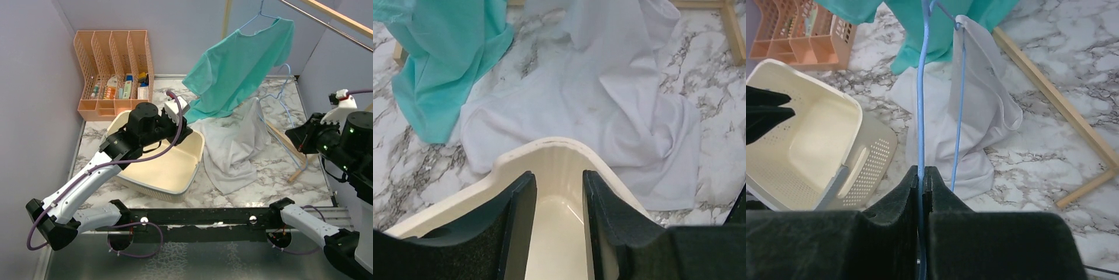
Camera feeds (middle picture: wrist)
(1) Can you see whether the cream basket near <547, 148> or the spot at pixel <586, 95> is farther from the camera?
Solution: the spot at pixel <586, 95>
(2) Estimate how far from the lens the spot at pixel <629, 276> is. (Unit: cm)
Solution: 5.0 cm
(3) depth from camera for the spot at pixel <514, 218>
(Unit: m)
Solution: 0.091 m
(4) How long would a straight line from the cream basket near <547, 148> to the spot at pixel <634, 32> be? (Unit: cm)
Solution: 20.4 cm
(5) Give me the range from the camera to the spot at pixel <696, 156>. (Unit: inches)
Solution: 18.2 in
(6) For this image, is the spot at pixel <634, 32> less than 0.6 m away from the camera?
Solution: yep
